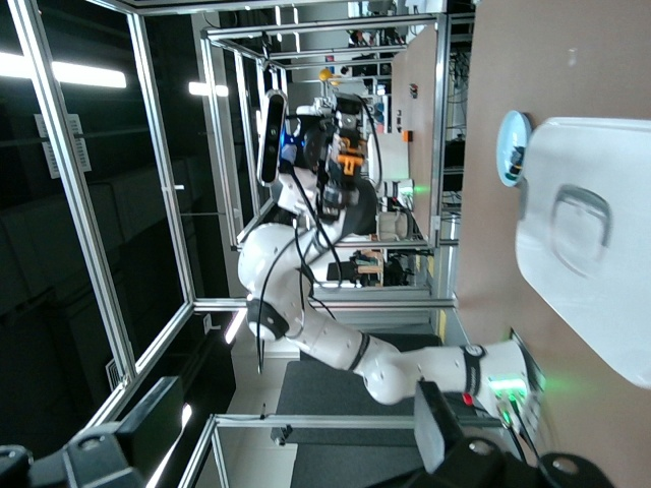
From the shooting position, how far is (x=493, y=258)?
3.861 feet

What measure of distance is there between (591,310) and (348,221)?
32.8 centimetres

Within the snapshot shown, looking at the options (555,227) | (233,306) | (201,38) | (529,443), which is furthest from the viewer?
(201,38)

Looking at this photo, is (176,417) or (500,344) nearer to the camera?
(176,417)

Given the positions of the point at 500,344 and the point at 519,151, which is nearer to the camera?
the point at 519,151

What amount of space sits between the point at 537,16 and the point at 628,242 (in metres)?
0.727

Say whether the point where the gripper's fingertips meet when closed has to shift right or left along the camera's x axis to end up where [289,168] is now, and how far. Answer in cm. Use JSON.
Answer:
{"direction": "left", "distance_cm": 4.3}

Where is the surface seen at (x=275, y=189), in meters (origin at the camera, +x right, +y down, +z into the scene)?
(-0.080, -0.084, 0.592)

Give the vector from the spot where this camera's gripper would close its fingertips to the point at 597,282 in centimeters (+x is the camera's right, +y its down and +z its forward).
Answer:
(29.6, -2.1, 25.0)

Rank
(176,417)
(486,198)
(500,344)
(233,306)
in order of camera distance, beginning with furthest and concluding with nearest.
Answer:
(233,306) → (486,198) → (500,344) → (176,417)

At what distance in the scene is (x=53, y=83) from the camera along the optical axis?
962 millimetres

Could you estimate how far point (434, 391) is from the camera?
0.135m

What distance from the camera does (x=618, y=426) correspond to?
2.009ft

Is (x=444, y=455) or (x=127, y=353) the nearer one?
(x=444, y=455)

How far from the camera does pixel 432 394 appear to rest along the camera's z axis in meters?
0.132

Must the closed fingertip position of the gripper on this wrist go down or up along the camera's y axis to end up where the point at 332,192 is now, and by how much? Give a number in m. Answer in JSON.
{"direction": "up", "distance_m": 0.135}

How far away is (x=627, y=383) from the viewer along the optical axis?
59.1cm

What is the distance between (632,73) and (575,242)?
0.315m

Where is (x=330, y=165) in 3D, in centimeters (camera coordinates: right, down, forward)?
(0.3, -11.2, 54.7)

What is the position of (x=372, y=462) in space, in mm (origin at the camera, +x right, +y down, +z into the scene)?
(240, 1163, 2099)

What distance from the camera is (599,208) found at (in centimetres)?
40.5

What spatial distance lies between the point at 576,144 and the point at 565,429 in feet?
2.006

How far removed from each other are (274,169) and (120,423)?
1.505 ft

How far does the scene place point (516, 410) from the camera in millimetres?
968

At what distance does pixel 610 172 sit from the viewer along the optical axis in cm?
38.7

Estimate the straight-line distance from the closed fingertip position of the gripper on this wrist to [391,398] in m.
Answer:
0.814

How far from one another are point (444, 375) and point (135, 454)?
935 mm
